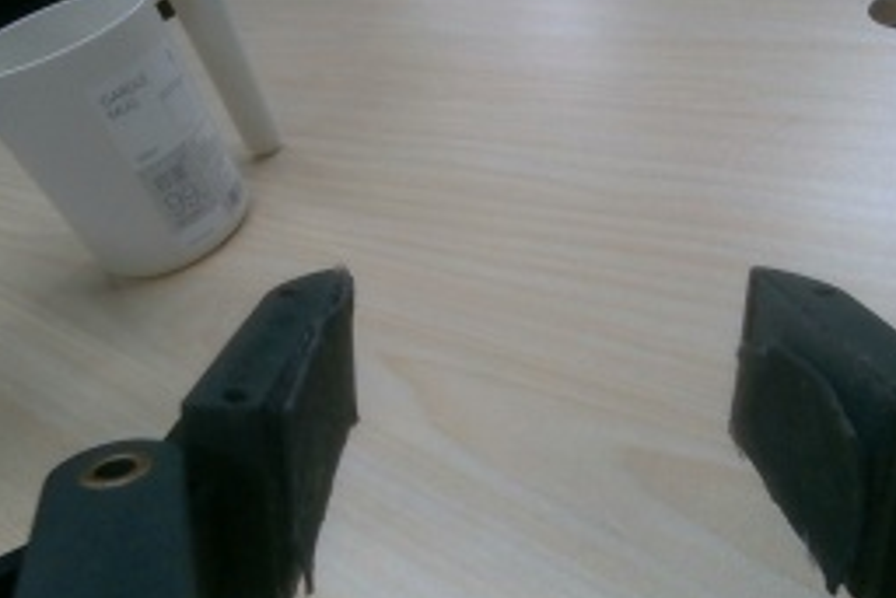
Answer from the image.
Is the cup broader than 0.04m? -> yep
Tell me which way the cup should move sideways to be centred in the frame. -> right
